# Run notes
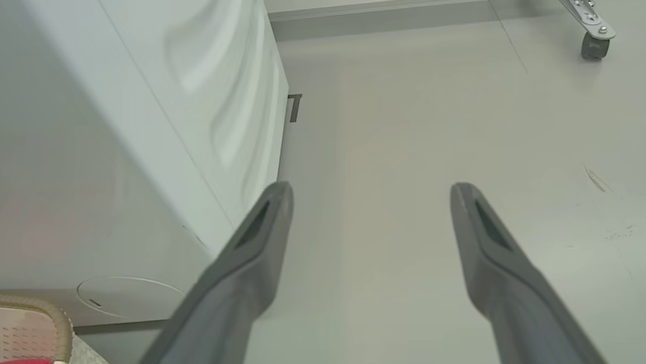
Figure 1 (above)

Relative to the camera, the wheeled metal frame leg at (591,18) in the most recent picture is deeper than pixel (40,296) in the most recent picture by 30 cm.
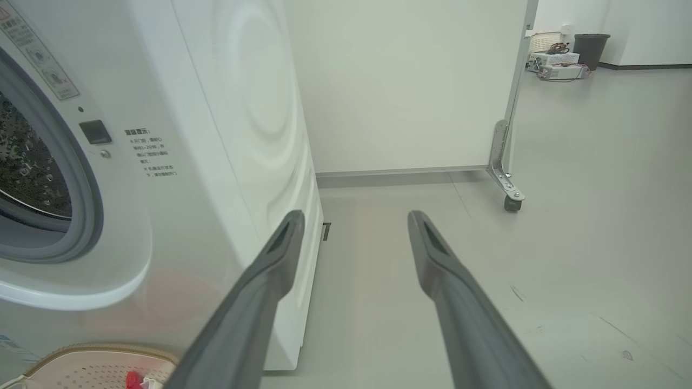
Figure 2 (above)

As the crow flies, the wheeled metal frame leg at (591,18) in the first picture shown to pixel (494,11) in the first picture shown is 25 cm.
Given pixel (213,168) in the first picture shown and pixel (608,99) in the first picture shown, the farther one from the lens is pixel (608,99) in the first picture shown.
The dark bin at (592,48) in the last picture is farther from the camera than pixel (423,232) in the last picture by 248 cm.
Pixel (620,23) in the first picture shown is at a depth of 82 cm.
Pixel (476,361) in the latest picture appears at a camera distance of 6 cm.
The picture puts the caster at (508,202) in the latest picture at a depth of 81 cm.
